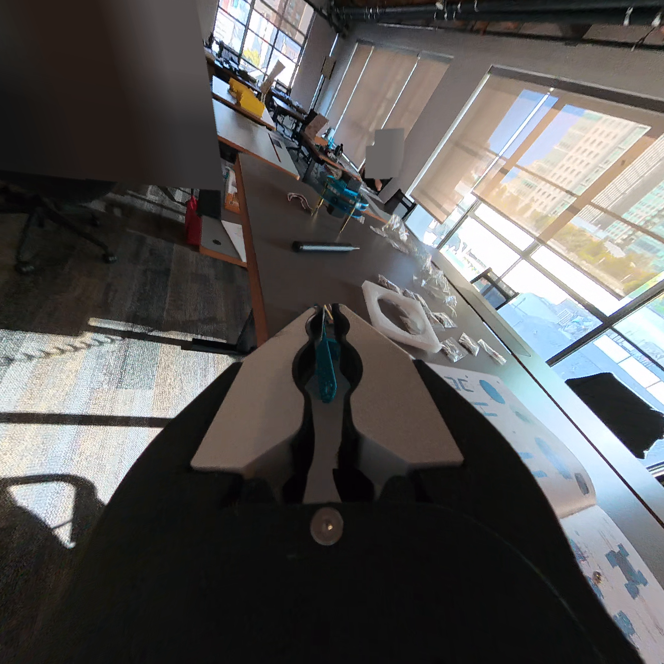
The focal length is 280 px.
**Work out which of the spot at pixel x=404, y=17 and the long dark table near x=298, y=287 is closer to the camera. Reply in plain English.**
Between the spot at pixel x=404, y=17 and the long dark table near x=298, y=287, the one more in the foreground is the long dark table near x=298, y=287.

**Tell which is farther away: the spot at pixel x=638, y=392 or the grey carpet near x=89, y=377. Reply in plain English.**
Of the spot at pixel x=638, y=392 and the grey carpet near x=89, y=377, the more remote from the camera is the spot at pixel x=638, y=392.

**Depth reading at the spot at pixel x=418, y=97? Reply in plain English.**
Along the camera's viewing axis, the spot at pixel x=418, y=97 is 4.84 m out.

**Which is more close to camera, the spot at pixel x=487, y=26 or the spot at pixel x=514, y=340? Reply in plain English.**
Comparing the spot at pixel x=487, y=26 with the spot at pixel x=514, y=340, the nearer to the camera is the spot at pixel x=514, y=340.

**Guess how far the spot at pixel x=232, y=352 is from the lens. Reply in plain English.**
The distance between the camera and the spot at pixel x=232, y=352 comes out to 1.71 m.

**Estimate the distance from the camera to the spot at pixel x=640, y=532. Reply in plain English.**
The z-distance from the camera to the spot at pixel x=640, y=532 is 0.38 m.

